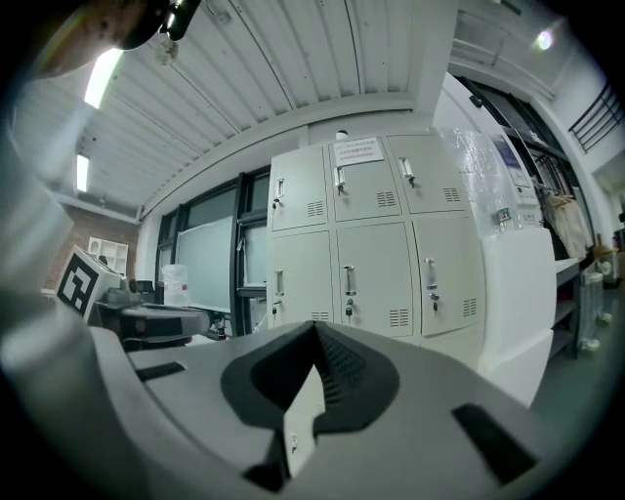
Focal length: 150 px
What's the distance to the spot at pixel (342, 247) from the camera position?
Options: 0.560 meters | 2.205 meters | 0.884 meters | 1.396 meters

0.560 meters

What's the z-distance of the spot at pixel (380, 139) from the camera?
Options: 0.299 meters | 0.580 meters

0.580 meters

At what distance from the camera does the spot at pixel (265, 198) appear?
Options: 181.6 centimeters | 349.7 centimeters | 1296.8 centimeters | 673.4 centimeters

181.6 centimeters

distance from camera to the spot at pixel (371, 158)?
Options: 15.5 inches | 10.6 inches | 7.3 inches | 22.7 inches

22.7 inches

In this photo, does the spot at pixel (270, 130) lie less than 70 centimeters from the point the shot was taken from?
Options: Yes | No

No

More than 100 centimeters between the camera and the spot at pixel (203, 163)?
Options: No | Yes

Yes

